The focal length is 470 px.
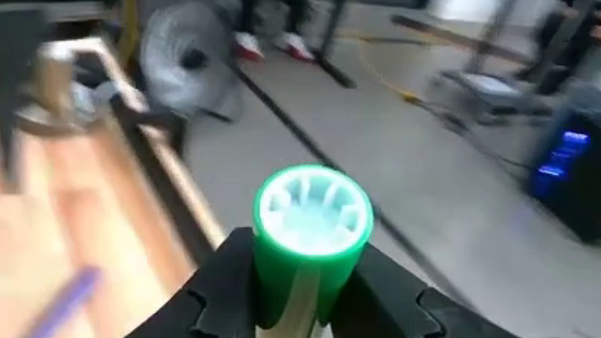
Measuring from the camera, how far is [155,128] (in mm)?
543

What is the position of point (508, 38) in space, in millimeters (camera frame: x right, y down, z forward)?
(1638, -1042, 3930)

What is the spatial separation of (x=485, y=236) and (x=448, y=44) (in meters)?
2.99

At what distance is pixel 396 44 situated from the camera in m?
4.37

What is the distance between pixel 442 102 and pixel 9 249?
342.8cm

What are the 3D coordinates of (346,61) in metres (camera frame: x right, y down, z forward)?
(0.341, -0.826, 3.686)

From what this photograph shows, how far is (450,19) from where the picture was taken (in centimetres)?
497.8

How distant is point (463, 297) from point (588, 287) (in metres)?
0.71

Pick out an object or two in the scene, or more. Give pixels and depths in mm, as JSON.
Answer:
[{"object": "green marker", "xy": [307, 245], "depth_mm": 76}]

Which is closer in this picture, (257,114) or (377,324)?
(377,324)

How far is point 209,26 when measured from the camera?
84.00 inches

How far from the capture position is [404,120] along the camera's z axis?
308.6 centimetres

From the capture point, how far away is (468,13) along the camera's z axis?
491.3 cm

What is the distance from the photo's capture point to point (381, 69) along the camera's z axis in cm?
376.3

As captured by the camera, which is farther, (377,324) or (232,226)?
(232,226)

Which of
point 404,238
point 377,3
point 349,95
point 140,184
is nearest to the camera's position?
point 140,184

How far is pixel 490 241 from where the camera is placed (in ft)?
7.39

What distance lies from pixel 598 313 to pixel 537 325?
0.37 meters
